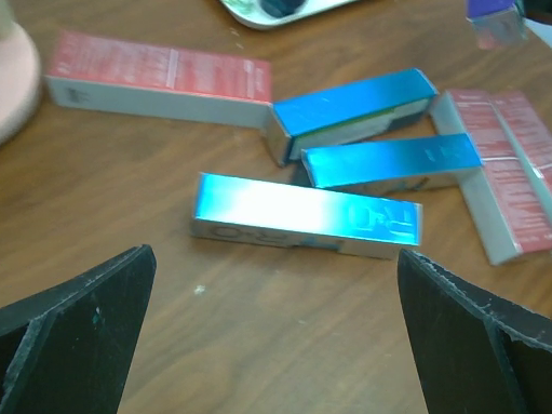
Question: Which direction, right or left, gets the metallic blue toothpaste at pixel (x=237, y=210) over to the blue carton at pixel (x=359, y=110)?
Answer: Right

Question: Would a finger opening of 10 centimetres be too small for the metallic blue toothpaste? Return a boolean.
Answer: False

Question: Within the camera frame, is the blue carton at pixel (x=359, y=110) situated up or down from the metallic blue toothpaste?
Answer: Up

